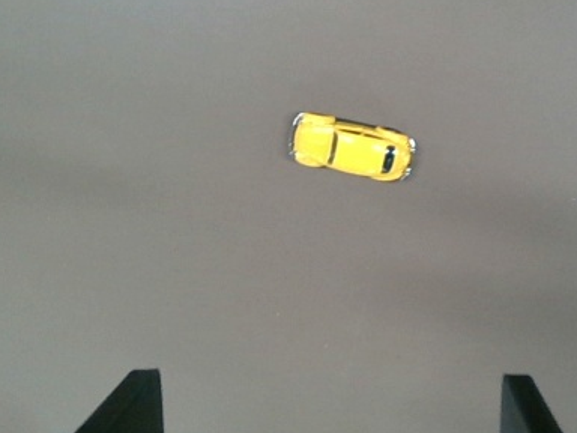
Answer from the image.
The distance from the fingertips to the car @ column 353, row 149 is 0.353 meters.
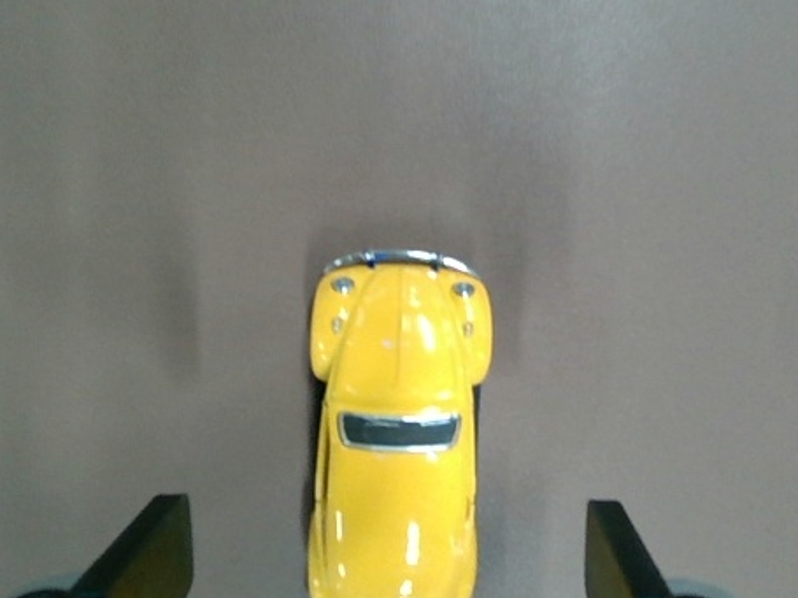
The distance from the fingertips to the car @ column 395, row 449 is 0.016 meters.
